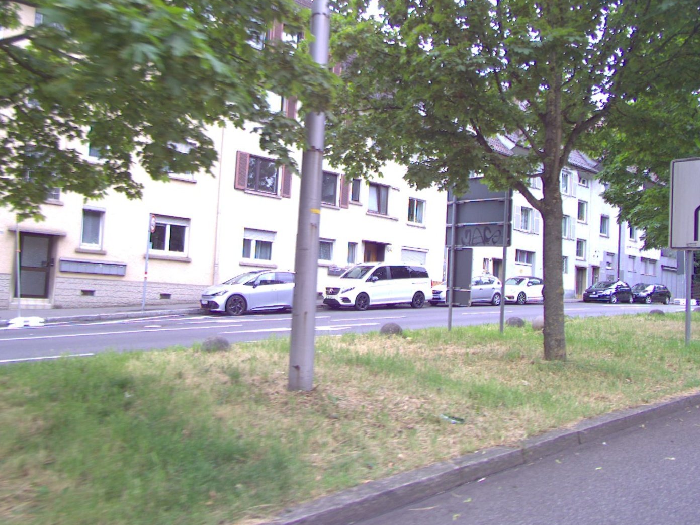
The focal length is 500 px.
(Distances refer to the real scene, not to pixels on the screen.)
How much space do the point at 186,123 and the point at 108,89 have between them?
1269 millimetres

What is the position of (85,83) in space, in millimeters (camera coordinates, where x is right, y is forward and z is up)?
(-1329, 2387, 866)

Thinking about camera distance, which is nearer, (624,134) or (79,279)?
(624,134)

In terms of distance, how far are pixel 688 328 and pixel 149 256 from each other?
16361mm

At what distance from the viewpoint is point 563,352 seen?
763 centimetres

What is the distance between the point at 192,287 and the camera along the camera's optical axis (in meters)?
18.9

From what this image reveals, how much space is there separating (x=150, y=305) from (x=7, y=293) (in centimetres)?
444

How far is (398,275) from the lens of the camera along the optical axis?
69.1ft

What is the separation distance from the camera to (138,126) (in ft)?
12.9

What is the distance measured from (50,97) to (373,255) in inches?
898

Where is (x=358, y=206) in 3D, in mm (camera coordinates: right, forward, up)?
(389, 24180, 2626)

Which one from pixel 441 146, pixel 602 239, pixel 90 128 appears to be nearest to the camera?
pixel 90 128

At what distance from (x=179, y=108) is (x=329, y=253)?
20411mm

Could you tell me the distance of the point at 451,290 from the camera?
449 inches

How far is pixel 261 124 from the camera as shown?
4607 millimetres

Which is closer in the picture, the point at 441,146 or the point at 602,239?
the point at 441,146

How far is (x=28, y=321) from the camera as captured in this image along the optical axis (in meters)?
12.9

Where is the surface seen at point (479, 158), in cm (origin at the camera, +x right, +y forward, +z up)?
(185, 733, 145)

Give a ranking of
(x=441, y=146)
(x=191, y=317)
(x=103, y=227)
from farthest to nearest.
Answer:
(x=103, y=227)
(x=191, y=317)
(x=441, y=146)

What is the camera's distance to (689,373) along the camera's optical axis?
6583 millimetres

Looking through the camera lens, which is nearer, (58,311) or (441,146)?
(441,146)

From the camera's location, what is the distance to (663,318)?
14910 millimetres

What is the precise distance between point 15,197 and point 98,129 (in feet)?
3.76
